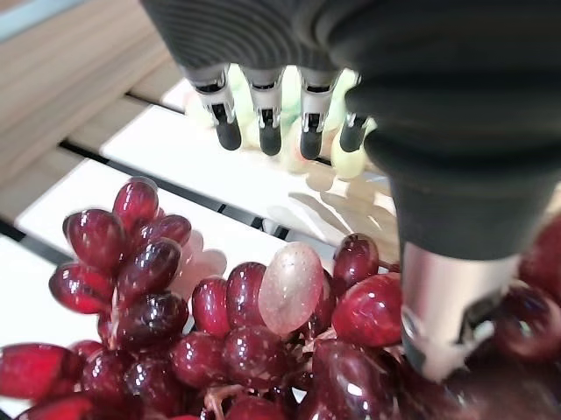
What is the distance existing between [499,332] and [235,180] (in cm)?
16.9

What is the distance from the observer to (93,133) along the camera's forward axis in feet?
0.75

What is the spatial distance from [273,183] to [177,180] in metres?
0.07

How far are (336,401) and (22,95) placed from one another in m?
0.29

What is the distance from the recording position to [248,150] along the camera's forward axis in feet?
0.71

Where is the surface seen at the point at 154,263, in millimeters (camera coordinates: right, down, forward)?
(-58, 18, 123)

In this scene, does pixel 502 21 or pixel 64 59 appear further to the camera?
pixel 64 59

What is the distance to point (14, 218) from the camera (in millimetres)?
181

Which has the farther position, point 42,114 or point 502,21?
point 42,114

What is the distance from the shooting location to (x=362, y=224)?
0.594ft

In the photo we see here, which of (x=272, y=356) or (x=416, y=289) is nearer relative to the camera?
(x=416, y=289)

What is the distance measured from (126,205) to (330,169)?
13.6 cm

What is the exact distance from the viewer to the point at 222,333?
4.81 inches

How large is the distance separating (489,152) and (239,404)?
0.11 meters

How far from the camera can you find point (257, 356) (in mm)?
103

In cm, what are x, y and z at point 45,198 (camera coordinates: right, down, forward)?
(-16.6, -1.7, 19.0)

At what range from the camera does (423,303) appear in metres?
0.07

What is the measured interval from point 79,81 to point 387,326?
29.5cm

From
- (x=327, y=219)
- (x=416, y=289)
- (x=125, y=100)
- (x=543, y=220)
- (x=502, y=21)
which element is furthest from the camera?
(x=125, y=100)

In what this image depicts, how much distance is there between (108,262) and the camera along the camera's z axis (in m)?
0.12

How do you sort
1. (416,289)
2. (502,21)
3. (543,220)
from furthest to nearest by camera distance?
(543,220) > (416,289) > (502,21)

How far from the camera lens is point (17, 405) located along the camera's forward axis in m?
0.11

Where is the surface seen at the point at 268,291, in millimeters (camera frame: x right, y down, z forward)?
(-7, 28, 110)
